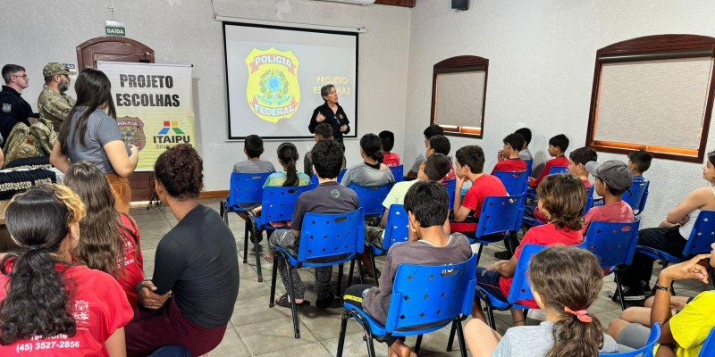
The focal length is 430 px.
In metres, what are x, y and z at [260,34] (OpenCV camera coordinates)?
(-1.45, -2.15, 6.34)

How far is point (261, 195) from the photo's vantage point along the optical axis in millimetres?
3768

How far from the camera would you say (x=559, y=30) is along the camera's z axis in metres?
5.09

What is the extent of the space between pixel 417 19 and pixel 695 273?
256 inches

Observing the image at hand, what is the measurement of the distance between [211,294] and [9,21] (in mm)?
5571

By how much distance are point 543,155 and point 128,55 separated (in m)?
5.60

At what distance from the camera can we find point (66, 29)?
17.6 ft

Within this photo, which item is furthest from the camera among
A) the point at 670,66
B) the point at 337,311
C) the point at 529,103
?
the point at 529,103

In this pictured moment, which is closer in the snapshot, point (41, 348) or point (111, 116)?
point (41, 348)

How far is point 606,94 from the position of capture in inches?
185

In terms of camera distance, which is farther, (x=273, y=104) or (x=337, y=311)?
(x=273, y=104)

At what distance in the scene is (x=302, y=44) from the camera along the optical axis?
6652mm

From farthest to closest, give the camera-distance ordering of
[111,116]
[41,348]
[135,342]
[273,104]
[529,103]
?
[273,104]
[529,103]
[111,116]
[135,342]
[41,348]

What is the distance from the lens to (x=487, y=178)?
10.2ft

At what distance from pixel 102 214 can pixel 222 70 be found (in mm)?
5120

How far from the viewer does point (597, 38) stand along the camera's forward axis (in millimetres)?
4699

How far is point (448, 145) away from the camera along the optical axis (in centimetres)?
397

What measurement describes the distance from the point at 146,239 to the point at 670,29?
5617mm

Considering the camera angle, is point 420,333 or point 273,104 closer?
point 420,333

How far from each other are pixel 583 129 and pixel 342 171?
2846 mm

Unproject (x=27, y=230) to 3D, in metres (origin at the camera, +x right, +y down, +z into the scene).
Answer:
(-0.81, 0.13, 1.04)

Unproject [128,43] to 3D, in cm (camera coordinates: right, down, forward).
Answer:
(-304, -179, 564)

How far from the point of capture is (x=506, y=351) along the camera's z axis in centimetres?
123
